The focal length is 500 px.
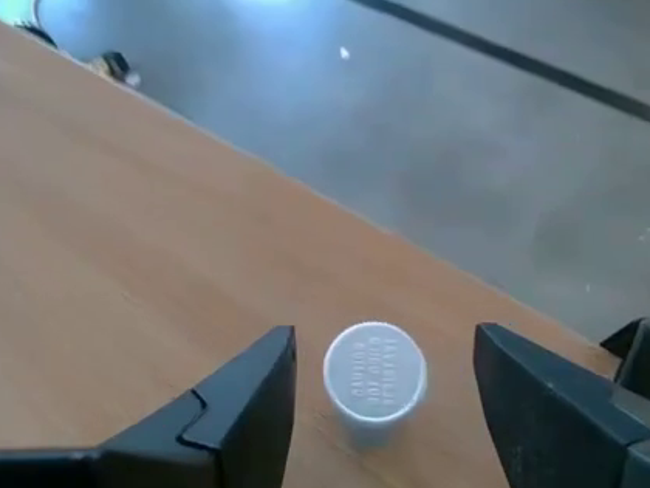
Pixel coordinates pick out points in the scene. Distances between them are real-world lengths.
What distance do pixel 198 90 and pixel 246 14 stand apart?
1.324 ft

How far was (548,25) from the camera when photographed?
177.4 cm

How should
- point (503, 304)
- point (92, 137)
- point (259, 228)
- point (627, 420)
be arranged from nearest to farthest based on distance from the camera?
point (627, 420) → point (503, 304) → point (259, 228) → point (92, 137)

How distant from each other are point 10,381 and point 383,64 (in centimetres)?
166.7

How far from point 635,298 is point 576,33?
102.3 cm

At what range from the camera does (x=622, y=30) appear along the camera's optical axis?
1746 millimetres

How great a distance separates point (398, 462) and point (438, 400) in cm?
2.7

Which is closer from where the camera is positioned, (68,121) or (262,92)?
(68,121)

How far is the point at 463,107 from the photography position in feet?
5.216

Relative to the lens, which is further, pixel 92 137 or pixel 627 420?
pixel 92 137

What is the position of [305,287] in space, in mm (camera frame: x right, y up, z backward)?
(-8, -19, -217)

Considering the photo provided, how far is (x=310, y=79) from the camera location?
1.676 metres

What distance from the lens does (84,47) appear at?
5.905 ft

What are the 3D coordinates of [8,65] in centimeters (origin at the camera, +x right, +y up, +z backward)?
(-17.9, 10.1, -29.2)

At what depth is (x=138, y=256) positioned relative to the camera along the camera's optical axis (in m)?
0.230

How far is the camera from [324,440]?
0.605 feet

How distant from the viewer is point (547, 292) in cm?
125.6

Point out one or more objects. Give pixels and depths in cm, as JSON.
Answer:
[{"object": "small white-capped bottle", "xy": [375, 372], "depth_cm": 12.9}]
